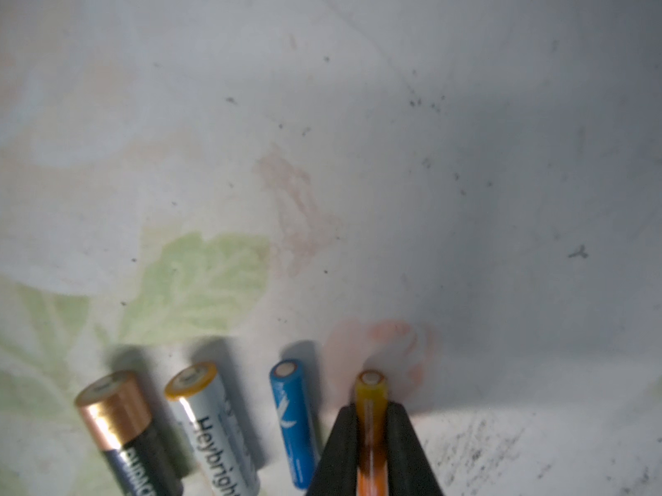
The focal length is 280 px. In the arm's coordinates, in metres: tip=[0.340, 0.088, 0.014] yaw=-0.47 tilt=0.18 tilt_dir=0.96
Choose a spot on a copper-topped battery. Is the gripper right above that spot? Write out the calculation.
Copper-topped battery: pixel (111, 405)
Going straight down, the gripper lands at: (364, 413)
Gap right in the picture ~ -0.075 m
Gap up in the picture ~ 0.012 m
Picture right, in the arm's axes = (cos(yaw), sin(yaw)) = (cos(-0.47), sin(-0.47)) = (0.892, -0.453)
Picture up, in the arm's axes = (-sin(yaw), cos(yaw)) = (0.453, 0.892)
Move = gap right * picture right + gap up * picture up = -0.075 * (0.892, -0.453) + 0.012 * (0.453, 0.892) = (-0.061, 0.045) m
New position = tip + move = (0.340, 0.088) + (-0.061, 0.045) = (0.279, 0.133) m
Distance to move = sqrt((-0.061)**2 + 0.045**2) = 0.076 m
Lined up (within 0.02 m)? 0.076 >= 0.02, so no
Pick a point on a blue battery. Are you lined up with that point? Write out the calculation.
Blue battery: pixel (288, 383)
Going straight down, the gripper lands at: (364, 413)
Gap right in the picture ~ -0.023 m
Gap up in the picture ~ 0.017 m
Picture right, in the arm's axes = (cos(yaw), sin(yaw)) = (cos(-0.47), sin(-0.47)) = (0.892, -0.453)
Picture up, in the arm's axes = (-sin(yaw), cos(yaw)) = (0.453, 0.892)
Move = gap right * picture right + gap up * picture up = -0.023 * (0.892, -0.453) + 0.017 * (0.453, 0.892) = (-0.013, 0.026) m
New position = tip + move = (0.340, 0.088) + (-0.013, 0.026) = (0.327, 0.114) m
Distance to move = sqrt((-0.013)**2 + 0.026**2) = 0.029 m
Lined up (within 0.02 m)? 0.029 >= 0.02, so no
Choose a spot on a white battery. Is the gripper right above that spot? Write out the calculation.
White battery: pixel (197, 398)
Going straight down, the gripper lands at: (364, 413)
Gap right in the picture ~ -0.048 m
Gap up in the picture ~ 0.016 m
Picture right, in the arm's axes = (cos(yaw), sin(yaw)) = (cos(-0.47), sin(-0.47)) = (0.892, -0.453)
Picture up, in the arm's axes = (-sin(yaw), cos(yaw)) = (0.453, 0.892)
Move = gap right * picture right + gap up * picture up = -0.048 * (0.892, -0.453) + 0.016 * (0.453, 0.892) = (-0.036, 0.036) m
New position = tip + move = (0.340, 0.088) + (-0.036, 0.036) = (0.304, 0.124) m
Distance to move = sqrt((-0.036)**2 + 0.036**2) = 0.051 m
Lined up (within 0.02 m)? 0.051 >= 0.02, so no
